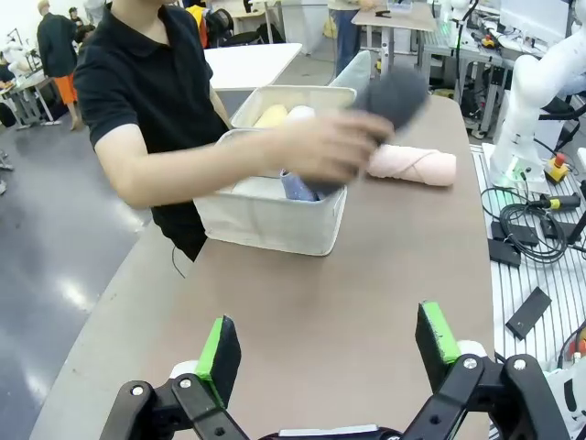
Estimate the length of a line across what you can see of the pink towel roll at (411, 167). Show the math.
Real span ≈ 7.8 cm
Opposite edges: (410, 180), (415, 147)
Span in the image = √((415 - 410)² + (180 - 147)²) = 33 px
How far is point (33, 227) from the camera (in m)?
2.20
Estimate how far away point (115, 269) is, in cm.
181.2
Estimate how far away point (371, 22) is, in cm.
192.2
